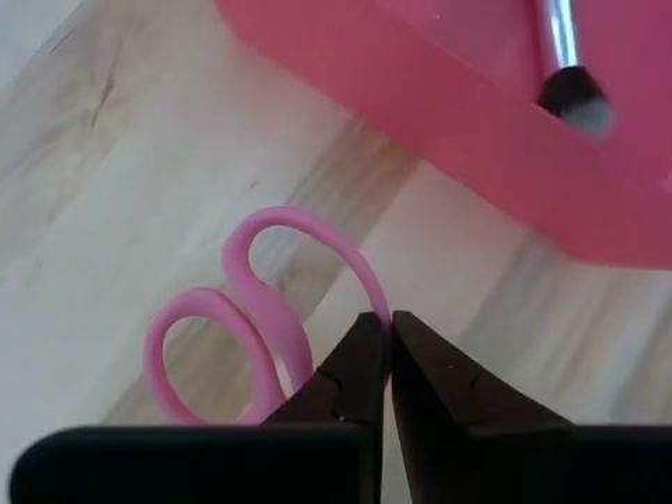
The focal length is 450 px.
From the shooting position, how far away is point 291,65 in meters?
0.159

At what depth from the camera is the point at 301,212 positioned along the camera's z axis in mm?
151

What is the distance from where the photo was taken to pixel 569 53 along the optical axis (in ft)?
0.484

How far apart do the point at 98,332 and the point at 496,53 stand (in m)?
0.166

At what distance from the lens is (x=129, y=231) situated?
15.2cm

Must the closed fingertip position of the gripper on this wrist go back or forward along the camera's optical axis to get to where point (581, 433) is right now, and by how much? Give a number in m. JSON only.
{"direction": "back", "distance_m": 0.074}

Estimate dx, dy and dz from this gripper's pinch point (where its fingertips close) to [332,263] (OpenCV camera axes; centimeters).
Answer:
(-1.4, -1.6, 4.2)

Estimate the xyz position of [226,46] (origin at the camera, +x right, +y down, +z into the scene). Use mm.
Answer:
(-39, -72, 161)

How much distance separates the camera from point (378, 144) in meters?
0.156

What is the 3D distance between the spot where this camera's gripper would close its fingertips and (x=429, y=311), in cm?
4.4

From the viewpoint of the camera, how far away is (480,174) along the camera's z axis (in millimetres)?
148

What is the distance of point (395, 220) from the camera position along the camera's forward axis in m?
0.153

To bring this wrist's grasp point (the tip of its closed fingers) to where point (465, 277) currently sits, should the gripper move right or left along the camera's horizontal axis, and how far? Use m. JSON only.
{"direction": "right", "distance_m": 0.030}

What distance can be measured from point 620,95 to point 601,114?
0.095 ft

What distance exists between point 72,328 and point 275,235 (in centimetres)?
7.2

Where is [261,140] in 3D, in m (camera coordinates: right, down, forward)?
(-0.025, -0.038, 0.156)

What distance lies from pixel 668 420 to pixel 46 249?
0.213 meters

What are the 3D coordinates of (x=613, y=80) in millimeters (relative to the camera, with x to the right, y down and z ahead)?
(101, -62, 161)

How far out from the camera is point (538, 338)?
0.148 meters

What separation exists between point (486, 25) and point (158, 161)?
0.125 m

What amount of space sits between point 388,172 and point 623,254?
8.0 cm

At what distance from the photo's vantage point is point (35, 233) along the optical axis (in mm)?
151
